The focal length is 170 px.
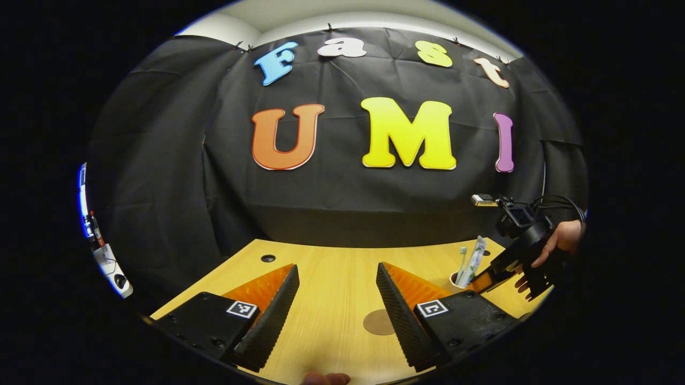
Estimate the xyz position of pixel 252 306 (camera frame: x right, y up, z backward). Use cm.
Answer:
(-4.9, -6.9, -6.3)

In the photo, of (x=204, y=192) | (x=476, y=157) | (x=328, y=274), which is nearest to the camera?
(x=328, y=274)

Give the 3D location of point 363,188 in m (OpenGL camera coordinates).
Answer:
(0.071, 0.023, -0.557)

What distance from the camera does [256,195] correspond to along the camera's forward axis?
0.575 metres

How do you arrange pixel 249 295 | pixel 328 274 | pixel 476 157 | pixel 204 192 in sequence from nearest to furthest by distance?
pixel 249 295
pixel 328 274
pixel 476 157
pixel 204 192

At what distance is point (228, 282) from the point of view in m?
0.302

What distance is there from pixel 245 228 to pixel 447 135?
87.9cm

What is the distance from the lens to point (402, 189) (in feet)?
1.775

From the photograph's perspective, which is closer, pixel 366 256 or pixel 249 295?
pixel 249 295

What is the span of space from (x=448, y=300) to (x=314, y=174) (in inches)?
21.44

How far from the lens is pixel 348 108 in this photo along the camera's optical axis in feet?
1.774

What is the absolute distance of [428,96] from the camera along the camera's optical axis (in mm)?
481

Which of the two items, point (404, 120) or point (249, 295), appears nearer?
point (249, 295)

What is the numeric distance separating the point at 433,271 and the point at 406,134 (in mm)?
501

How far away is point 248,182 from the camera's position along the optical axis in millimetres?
574

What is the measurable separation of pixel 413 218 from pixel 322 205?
1.049 ft

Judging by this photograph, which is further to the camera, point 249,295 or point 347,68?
point 347,68

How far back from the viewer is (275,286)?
9.8 centimetres

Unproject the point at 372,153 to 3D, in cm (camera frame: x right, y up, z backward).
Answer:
(10.1, 15.6, -54.7)

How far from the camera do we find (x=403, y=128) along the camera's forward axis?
0.518 metres

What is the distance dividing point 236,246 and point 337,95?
0.816 m

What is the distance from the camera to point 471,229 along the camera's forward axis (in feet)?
1.730

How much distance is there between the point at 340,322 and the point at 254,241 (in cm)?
46.8
